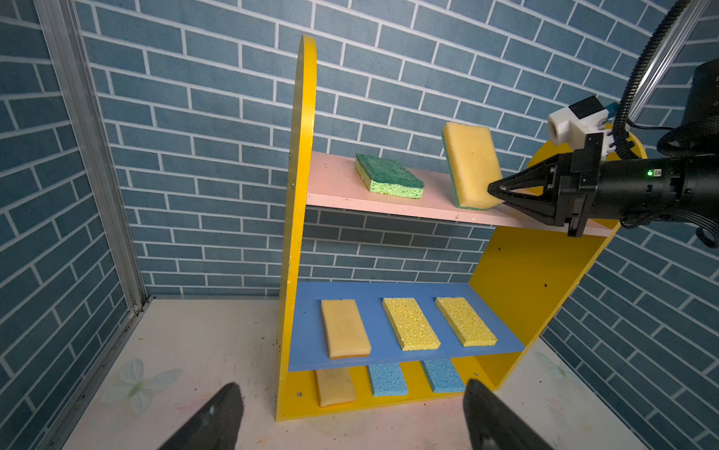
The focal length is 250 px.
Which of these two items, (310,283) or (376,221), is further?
(376,221)

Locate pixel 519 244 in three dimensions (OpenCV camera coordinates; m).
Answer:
(0.370, -0.003, 0.547)

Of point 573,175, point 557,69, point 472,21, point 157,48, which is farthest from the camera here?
point 557,69

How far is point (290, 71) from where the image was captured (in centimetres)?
48.5

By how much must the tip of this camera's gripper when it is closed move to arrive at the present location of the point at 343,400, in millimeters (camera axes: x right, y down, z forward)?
(-11, 226, 390)

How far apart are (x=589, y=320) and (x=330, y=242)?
2.553 ft

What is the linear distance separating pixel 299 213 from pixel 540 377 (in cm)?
77.8

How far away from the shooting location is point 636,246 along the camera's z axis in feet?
2.098

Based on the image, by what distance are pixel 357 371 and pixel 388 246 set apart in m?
0.325

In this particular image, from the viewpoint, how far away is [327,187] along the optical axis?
289 millimetres

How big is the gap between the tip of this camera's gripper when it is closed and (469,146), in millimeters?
336

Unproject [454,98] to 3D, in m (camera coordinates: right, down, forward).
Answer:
(0.237, -0.310, 0.570)

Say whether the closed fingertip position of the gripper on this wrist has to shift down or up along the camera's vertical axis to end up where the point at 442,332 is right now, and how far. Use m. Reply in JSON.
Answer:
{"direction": "down", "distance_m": 0.117}

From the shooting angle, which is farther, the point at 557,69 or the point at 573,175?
the point at 557,69

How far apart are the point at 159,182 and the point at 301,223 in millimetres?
450

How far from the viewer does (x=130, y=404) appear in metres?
0.440

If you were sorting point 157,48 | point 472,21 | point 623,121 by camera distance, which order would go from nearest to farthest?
point 623,121 → point 157,48 → point 472,21

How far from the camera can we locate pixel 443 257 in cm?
80.1

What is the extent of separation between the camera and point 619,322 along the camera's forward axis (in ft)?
2.182

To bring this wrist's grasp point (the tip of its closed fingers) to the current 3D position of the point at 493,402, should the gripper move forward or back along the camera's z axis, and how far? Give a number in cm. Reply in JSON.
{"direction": "back", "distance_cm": 1.7}

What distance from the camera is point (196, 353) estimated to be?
1.771 ft

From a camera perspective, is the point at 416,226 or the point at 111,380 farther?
the point at 416,226

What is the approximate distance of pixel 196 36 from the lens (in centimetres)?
43.7

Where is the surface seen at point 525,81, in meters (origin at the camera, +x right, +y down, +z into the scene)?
(0.407, -0.354, 0.583)

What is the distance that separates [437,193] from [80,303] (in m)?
0.676

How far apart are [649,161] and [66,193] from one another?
791 millimetres

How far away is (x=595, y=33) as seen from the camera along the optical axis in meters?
0.560
